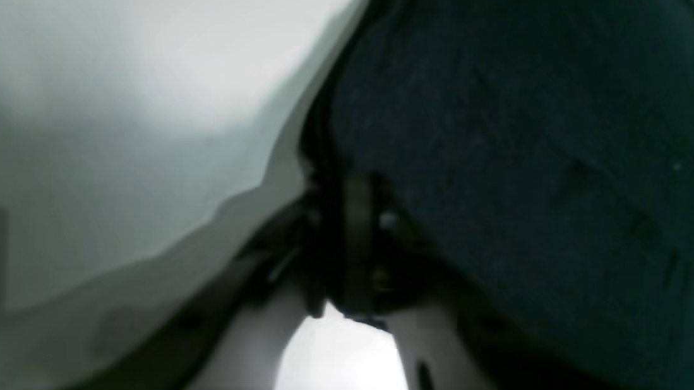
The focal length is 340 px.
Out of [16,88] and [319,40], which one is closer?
[16,88]

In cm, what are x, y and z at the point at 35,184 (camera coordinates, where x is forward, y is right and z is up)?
(9.1, -8.5, 0.3)

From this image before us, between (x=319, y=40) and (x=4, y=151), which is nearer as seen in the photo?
(x=4, y=151)

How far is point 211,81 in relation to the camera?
111mm

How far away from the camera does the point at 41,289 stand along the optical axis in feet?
0.297

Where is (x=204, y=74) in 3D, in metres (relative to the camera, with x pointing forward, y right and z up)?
(0.111, -0.046, 0.039)

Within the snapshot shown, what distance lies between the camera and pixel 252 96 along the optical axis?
0.116 metres

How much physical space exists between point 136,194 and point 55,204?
0.065 feet

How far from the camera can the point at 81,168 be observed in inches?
3.76

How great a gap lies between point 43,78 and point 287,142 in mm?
70

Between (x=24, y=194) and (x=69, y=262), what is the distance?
0.071ft

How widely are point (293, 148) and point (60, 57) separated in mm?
71

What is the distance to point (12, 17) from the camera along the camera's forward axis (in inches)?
3.62

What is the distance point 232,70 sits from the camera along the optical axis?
114 mm

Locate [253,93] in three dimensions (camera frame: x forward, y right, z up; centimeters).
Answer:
(11.6, -3.2, 3.4)

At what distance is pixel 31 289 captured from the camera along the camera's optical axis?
0.295 ft

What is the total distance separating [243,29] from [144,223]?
0.236 ft

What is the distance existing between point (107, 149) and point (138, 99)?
0.018 metres

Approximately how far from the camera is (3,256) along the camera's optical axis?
88 mm

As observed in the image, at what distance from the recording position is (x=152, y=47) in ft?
0.344
